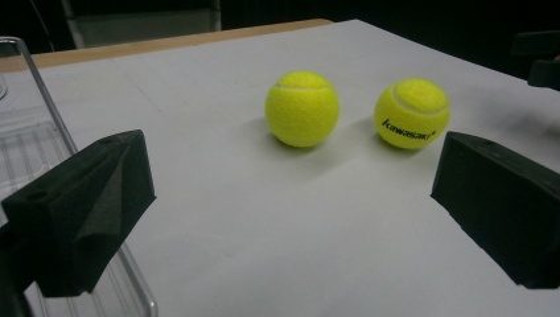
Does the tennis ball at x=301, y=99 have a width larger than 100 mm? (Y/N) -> N.
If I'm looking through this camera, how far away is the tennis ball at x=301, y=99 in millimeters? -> ~226 mm.
